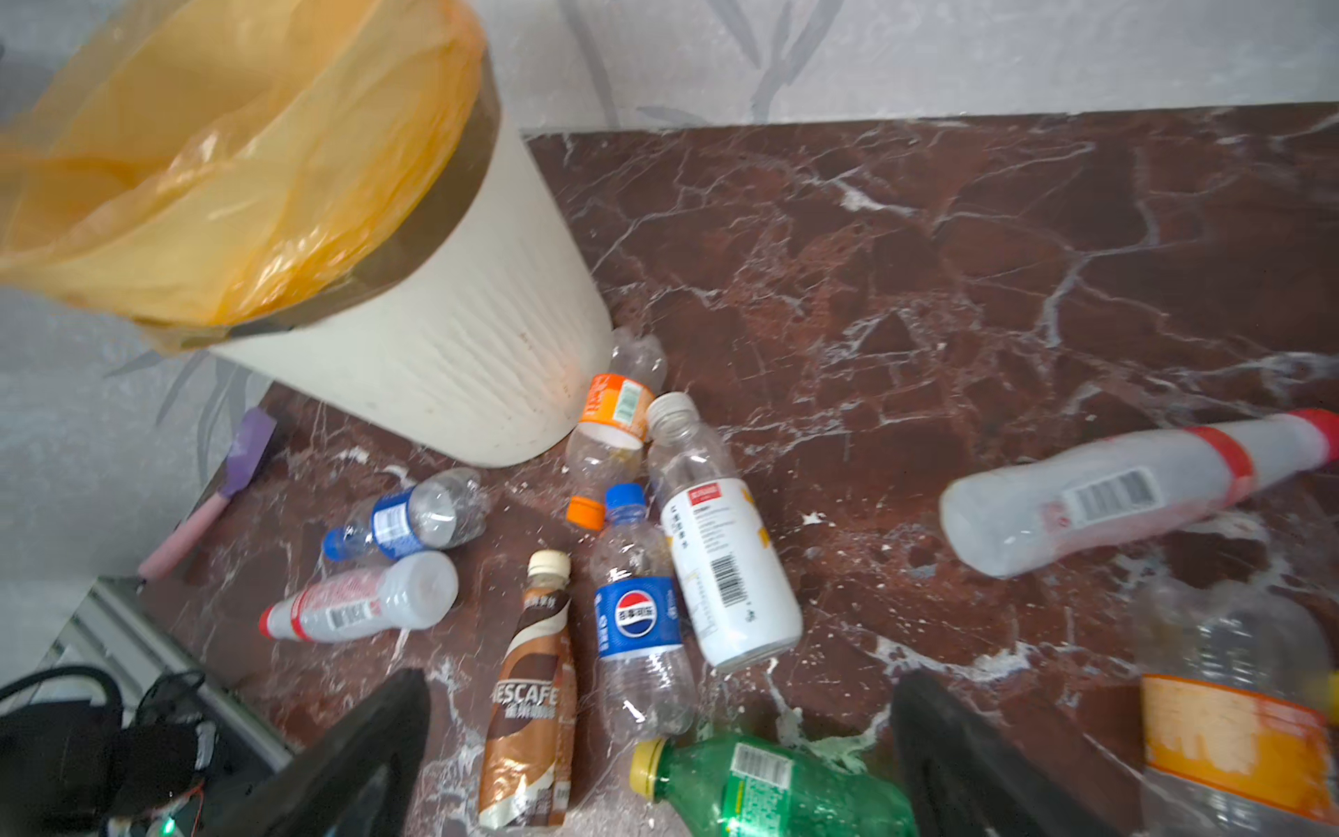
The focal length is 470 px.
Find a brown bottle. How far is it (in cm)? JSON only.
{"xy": [532, 727], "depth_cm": 30.4}
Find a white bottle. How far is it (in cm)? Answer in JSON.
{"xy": [1127, 486], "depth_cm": 25.3}
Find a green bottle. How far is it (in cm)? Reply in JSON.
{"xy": [741, 789], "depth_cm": 25.4}
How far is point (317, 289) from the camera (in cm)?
22.8
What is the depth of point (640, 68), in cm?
55.8
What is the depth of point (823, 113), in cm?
51.6
